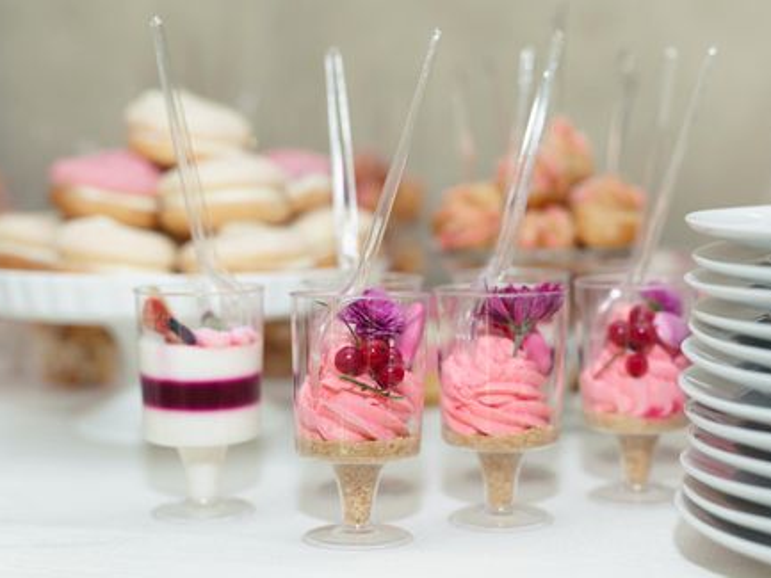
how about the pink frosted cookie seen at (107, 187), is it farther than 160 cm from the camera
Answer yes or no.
No
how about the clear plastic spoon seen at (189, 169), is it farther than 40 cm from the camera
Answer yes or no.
Yes
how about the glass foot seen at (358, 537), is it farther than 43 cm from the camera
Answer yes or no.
Yes
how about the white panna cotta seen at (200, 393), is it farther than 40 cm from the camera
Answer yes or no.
Yes
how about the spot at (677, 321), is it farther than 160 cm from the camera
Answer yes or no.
No
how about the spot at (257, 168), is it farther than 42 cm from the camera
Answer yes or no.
Yes
